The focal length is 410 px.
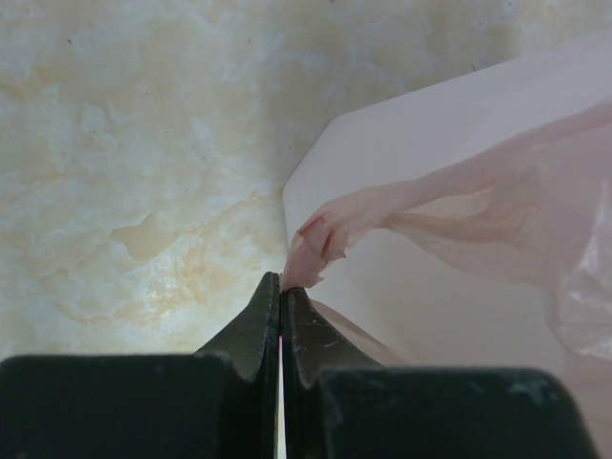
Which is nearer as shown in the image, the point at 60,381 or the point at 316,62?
the point at 60,381

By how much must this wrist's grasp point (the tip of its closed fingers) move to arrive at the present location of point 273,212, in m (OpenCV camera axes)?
(-0.015, -0.031, 0.146)

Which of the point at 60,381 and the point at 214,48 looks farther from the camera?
the point at 214,48

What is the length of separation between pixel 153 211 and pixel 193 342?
0.327ft

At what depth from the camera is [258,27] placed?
26.3 centimetres

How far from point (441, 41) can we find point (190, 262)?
0.247 metres

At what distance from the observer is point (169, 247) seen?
0.272 meters

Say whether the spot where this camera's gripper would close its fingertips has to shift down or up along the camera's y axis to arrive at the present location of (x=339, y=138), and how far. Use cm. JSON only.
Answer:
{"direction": "up", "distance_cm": 8.5}

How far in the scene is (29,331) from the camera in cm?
25.0

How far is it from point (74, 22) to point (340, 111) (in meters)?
0.175

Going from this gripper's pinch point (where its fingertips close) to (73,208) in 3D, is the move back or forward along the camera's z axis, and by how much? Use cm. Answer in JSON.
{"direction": "forward", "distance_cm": 9.6}

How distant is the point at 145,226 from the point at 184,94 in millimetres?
88

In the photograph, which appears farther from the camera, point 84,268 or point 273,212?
point 273,212

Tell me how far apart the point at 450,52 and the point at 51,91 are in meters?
0.279

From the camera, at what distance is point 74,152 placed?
23.8 centimetres

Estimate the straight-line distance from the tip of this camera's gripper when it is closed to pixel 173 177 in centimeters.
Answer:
14.8

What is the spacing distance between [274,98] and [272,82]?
0.035 feet

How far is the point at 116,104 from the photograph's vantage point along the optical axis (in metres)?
0.242

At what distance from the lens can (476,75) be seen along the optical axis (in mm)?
333

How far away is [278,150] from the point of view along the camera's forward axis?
0.286m

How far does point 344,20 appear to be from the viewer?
0.284 metres

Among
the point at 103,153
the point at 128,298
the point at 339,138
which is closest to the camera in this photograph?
the point at 103,153

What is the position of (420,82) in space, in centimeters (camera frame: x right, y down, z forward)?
(8.6, -11.1, 31.6)

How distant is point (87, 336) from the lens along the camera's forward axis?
264 mm

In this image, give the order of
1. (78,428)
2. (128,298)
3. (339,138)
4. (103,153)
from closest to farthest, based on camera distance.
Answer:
(78,428) < (103,153) < (128,298) < (339,138)

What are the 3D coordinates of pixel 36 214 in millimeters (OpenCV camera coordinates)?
(-162, -9, 238)

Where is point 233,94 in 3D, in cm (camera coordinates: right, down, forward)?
(-4.7, -8.8, 26.6)
